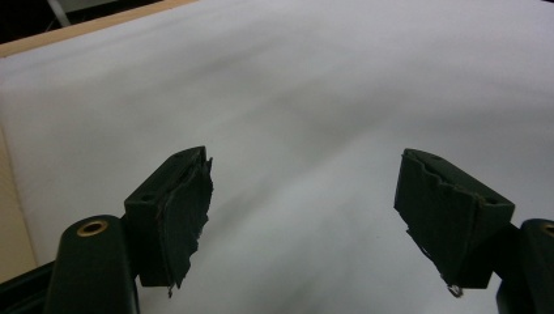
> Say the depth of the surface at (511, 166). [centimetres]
20.3
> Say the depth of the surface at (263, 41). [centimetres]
33.6
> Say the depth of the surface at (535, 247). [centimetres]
6.0
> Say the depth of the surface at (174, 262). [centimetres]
7.3
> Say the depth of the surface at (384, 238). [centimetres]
16.6
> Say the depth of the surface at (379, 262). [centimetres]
15.7
